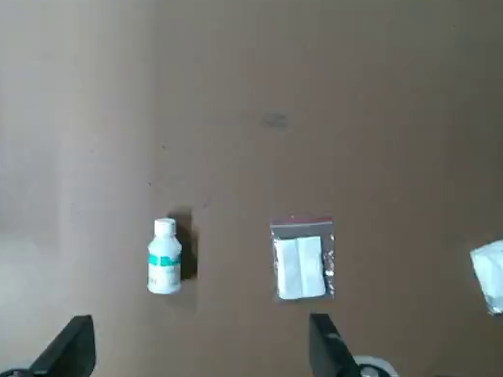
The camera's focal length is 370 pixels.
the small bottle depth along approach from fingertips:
34.5 cm
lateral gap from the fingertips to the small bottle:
7.5 cm left
